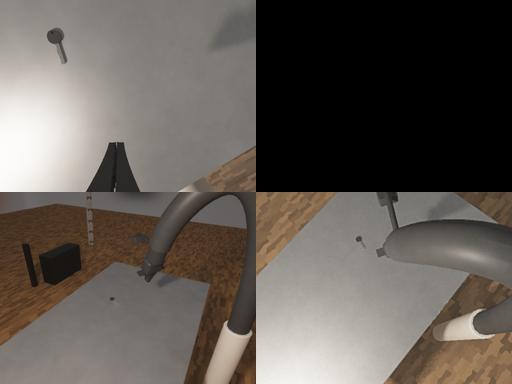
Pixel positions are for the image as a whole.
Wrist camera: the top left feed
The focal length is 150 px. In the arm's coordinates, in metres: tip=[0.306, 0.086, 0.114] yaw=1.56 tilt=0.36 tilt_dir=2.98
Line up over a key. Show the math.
Key: pixel (56, 41)
Going straight down, the gripper lands at: (117, 107)
Error right in the image ≈ -0.086 m
Error up in the image ≈ 0.105 m
Image right, in the arm's axes = (cos(yaw), sin(yaw)) = (cos(1.56), sin(1.56)) = (0.011, 1.000)
Image up, in the arm's axes = (-sin(yaw), cos(yaw)) = (-1.000, 0.011)
Move = error right × image right + error up × image up = -0.086 × (0.011, 1.000) + 0.105 × (-1.000, 0.011) = (-0.106, -0.085) m
New position = tip + move = (0.306, 0.086) + (-0.106, -0.085) = (0.200, 0.001) m
Distance to move = √((-0.106)² + (-0.085)²) = 0.136 m
Lined up before the move (within 0.02 m)? 0.136 ≥ 0.02, so no
